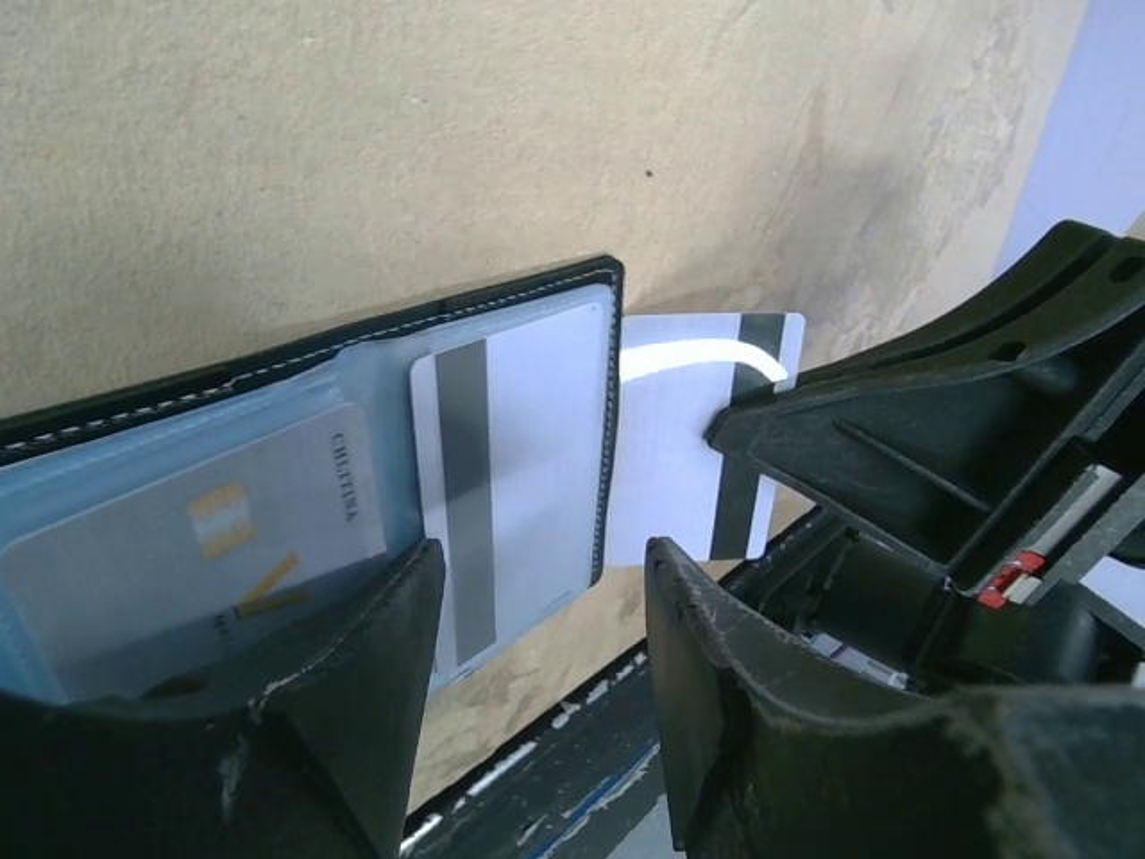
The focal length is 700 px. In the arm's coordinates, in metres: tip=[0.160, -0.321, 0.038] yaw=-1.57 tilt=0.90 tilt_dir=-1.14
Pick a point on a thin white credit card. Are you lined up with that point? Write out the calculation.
Thin white credit card: pixel (156, 582)
Going straight down, the gripper lands at: (483, 519)
Error right in the image: about -0.065 m
Error up in the image: about 0.021 m (measured parallel to the ground, though from here the point appears below the landing spot)
Image right, in the arm's axes = (cos(yaw), sin(yaw)) = (cos(-1.57), sin(-1.57)) = (0.001, -1.000)
Image up, in the arm's axes = (-sin(yaw), cos(yaw)) = (1.000, 0.001)
Move = error right * image right + error up * image up = -0.065 * (0.001, -1.000) + 0.021 * (1.000, 0.001) = (0.021, 0.065) m
New position = tip + move = (0.160, -0.321) + (0.021, 0.065) = (0.181, -0.256) m
Length of the move = sqrt(0.021^2 + 0.065^2) = 0.068 m
Lined up (within 0.02 m)? 0.068 >= 0.02, so no
